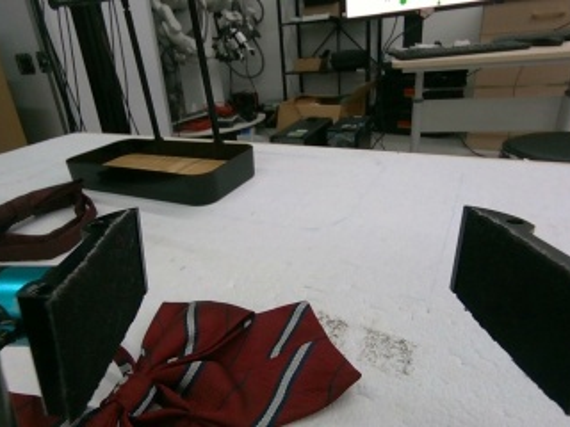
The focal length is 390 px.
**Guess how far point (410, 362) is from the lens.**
17.3 cm

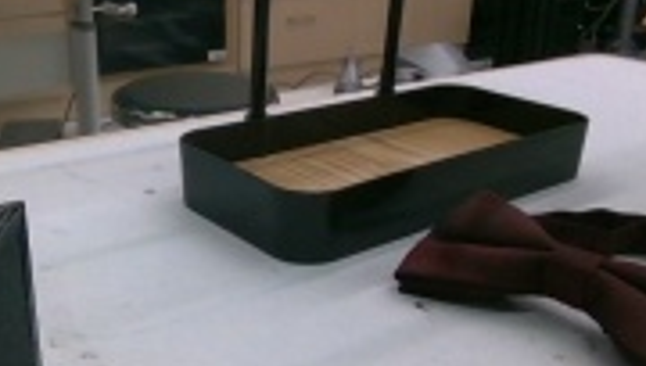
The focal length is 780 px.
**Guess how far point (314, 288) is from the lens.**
28.5 cm

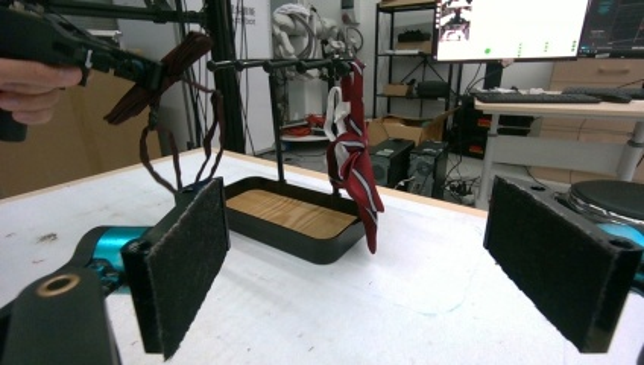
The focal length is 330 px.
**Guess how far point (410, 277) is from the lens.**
30.8 cm

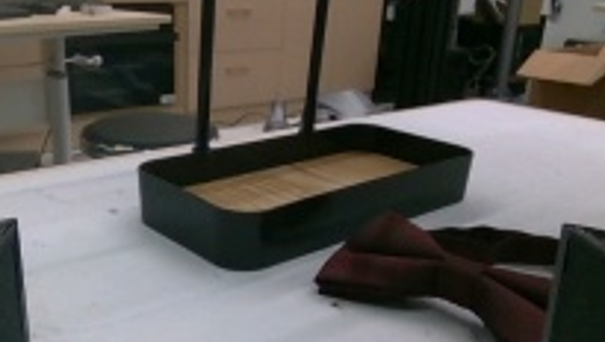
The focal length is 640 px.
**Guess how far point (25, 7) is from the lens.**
163.3 cm

